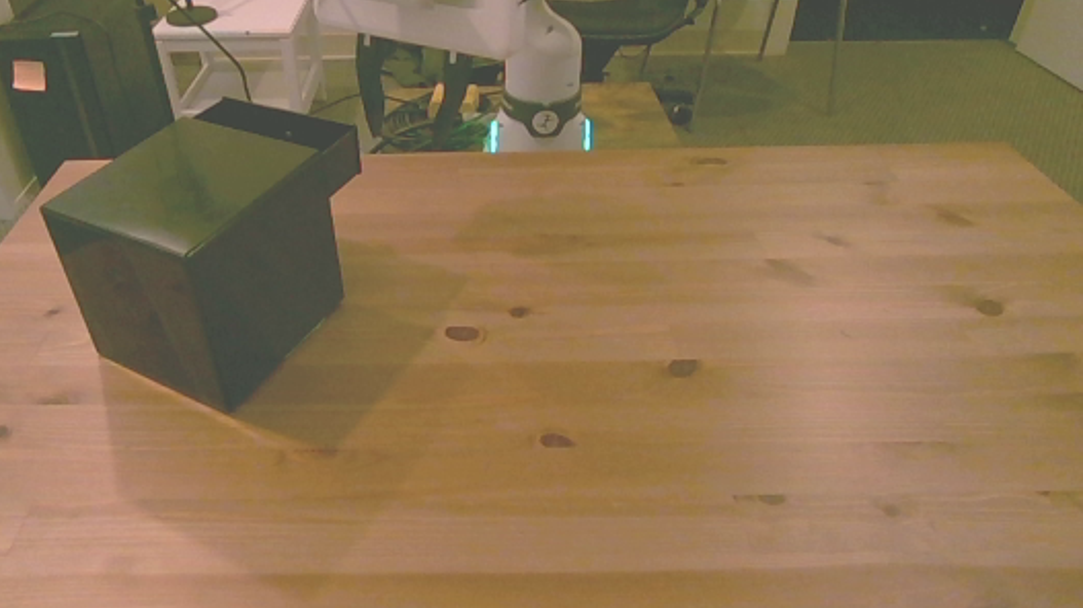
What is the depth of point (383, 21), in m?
0.721
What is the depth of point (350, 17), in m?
0.736
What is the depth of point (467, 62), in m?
0.704
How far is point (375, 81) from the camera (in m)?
0.758
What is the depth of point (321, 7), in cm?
74.6
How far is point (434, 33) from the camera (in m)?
0.701
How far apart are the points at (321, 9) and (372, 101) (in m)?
0.097
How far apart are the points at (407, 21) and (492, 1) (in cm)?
8.3
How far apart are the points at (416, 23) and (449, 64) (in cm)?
4.6
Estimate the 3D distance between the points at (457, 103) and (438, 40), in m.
0.061
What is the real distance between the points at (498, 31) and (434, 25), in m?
0.060
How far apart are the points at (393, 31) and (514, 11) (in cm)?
11.6
